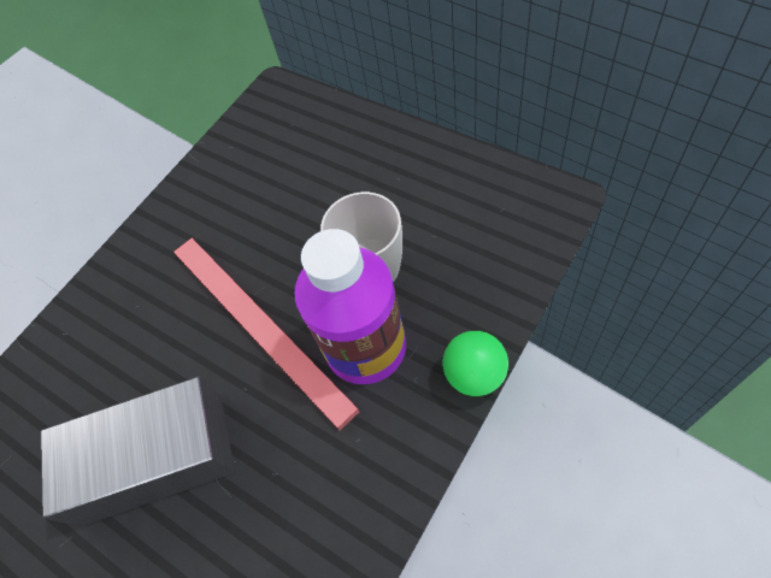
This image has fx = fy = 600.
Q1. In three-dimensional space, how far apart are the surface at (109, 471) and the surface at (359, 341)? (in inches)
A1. 6

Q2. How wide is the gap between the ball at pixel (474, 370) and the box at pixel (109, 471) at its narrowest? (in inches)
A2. 6

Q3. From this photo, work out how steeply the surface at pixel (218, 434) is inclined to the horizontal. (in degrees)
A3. 90

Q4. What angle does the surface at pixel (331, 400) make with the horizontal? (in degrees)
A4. 0

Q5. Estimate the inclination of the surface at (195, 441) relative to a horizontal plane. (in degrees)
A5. 0

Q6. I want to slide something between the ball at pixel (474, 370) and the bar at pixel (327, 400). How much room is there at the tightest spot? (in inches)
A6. 2

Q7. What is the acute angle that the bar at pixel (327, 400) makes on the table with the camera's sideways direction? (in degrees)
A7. 47

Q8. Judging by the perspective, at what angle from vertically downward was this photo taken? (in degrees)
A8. 30

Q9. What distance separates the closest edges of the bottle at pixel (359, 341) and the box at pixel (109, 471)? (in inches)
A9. 3

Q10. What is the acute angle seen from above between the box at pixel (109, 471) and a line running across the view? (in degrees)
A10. 18

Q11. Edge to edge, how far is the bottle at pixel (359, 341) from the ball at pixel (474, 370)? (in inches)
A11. 1

